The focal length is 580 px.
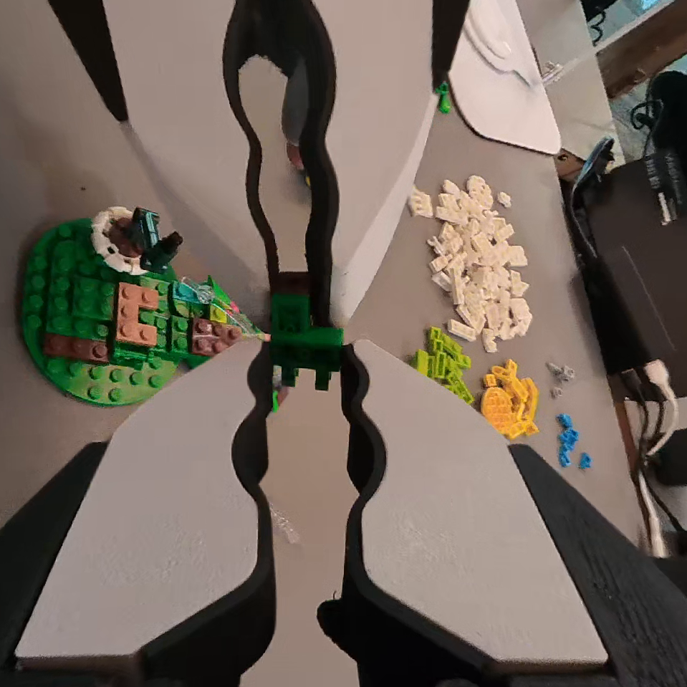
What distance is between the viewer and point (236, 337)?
0.257 metres

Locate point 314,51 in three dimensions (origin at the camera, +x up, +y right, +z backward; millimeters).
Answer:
(58, -7, -122)

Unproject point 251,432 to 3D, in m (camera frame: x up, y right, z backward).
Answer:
(-0.016, -0.016, -0.097)

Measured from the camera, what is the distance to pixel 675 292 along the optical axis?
0.592m

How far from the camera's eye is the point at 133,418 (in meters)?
0.098

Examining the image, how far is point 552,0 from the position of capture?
703 millimetres

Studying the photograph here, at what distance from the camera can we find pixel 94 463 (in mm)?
88

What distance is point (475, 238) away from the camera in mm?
424

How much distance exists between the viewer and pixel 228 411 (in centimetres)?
10.0

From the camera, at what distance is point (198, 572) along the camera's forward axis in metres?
0.071

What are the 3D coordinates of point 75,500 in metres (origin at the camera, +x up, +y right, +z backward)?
(-0.023, -0.039, -0.080)

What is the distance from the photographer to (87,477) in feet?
0.278
